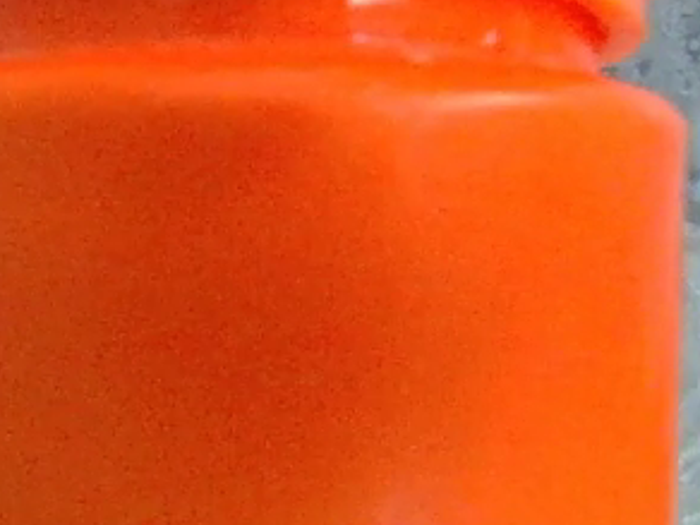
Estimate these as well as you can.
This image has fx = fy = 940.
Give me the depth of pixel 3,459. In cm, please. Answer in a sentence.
The z-distance from the camera to pixel 3,459 is 4.6cm.
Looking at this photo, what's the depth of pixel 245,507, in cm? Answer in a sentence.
The camera is separated from pixel 245,507 by 4.6cm.
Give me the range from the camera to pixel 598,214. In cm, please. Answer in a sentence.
The depth of pixel 598,214 is 5.3cm.
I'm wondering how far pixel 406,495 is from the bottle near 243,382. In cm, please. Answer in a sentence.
The distance separating the bottle near 243,382 and pixel 406,495 is roughly 1.0cm.
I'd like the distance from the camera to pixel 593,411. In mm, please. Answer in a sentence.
From the viewpoint of this photo, pixel 593,411 is 53mm away.
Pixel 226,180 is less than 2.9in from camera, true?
yep
